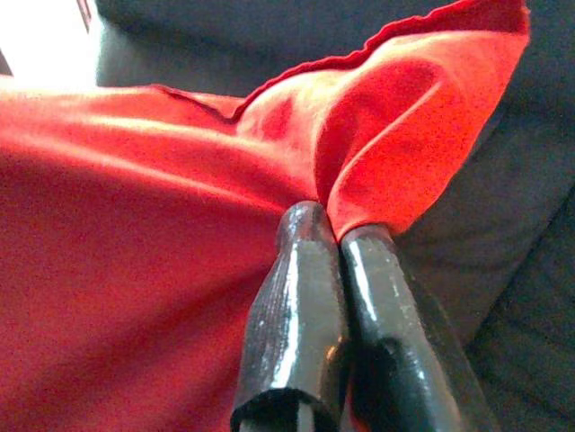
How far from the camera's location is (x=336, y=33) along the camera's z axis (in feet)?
1.10

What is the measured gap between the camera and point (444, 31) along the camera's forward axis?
0.335ft

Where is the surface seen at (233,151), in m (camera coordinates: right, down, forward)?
(-0.018, -0.019, 0.116)

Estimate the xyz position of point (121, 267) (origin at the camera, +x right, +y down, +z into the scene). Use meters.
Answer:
(-0.044, 0.015, 0.095)

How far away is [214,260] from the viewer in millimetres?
98

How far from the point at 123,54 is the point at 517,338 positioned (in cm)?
57.4

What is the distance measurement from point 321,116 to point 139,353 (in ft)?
0.25

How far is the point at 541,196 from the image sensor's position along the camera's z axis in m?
0.34

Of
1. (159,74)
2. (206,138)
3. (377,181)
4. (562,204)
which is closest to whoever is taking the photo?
(377,181)

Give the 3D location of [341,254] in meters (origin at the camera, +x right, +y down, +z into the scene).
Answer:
(0.011, 0.008, 0.072)

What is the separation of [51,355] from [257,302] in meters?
0.06

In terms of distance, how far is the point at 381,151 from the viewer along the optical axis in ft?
0.28

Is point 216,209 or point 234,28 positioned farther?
point 234,28

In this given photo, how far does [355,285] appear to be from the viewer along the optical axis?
2.50 inches

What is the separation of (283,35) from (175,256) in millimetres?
321

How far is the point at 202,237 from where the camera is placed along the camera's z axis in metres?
0.10

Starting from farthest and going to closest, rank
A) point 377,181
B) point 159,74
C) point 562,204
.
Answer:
1. point 159,74
2. point 562,204
3. point 377,181

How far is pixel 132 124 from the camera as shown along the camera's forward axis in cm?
10.9

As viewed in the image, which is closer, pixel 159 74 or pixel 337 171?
pixel 337 171

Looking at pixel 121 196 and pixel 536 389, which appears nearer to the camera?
pixel 121 196

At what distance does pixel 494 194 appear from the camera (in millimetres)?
345

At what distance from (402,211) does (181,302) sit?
6.0cm

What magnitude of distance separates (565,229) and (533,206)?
38 millimetres
